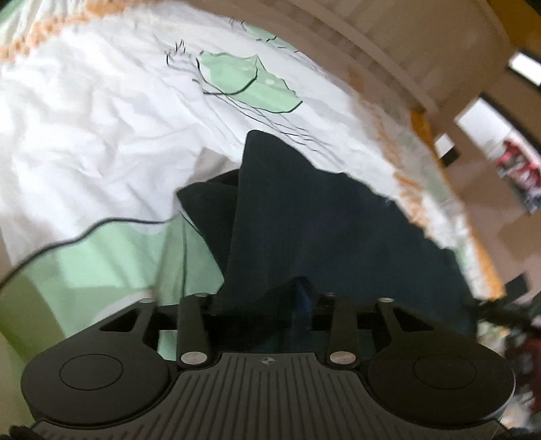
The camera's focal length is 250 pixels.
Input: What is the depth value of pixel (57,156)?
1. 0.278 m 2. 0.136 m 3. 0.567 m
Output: 2
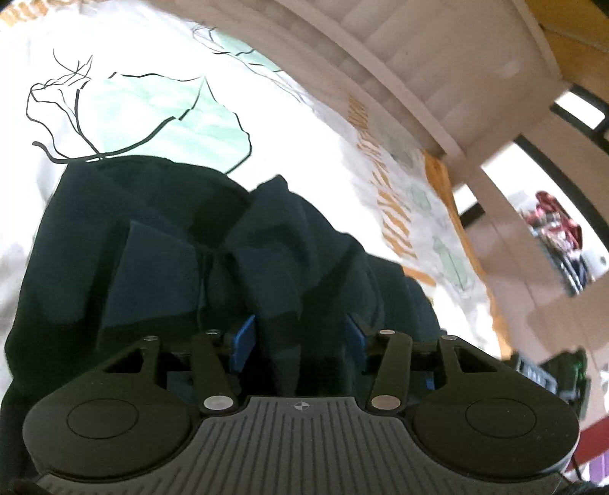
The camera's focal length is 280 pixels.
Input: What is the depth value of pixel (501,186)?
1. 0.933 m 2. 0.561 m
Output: 1
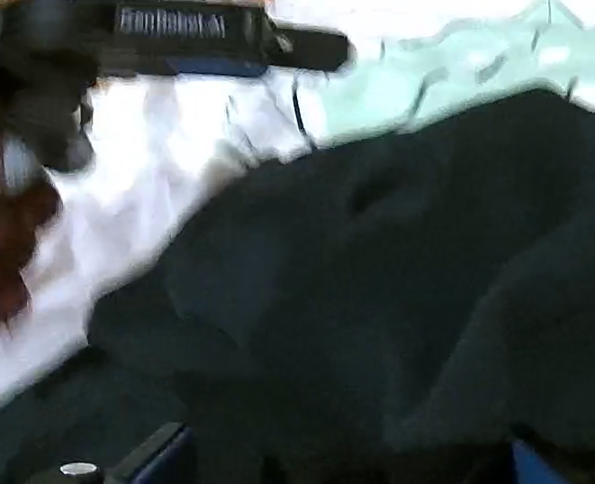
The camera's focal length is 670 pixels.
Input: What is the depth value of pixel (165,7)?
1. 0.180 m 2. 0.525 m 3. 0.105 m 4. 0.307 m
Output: 1
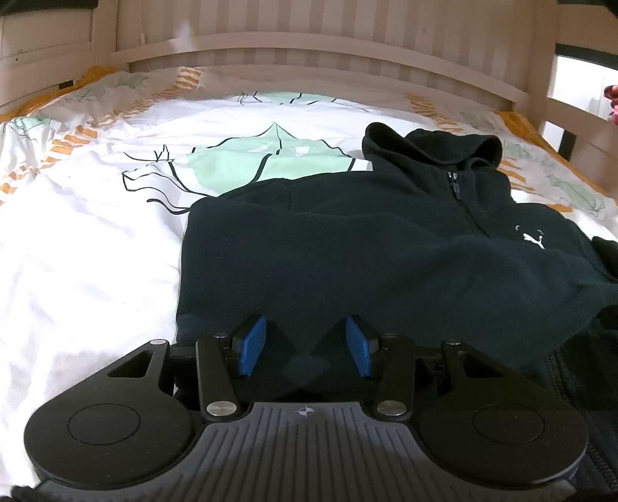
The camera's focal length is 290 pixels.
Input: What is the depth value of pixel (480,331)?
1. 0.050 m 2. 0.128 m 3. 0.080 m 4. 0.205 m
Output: 2
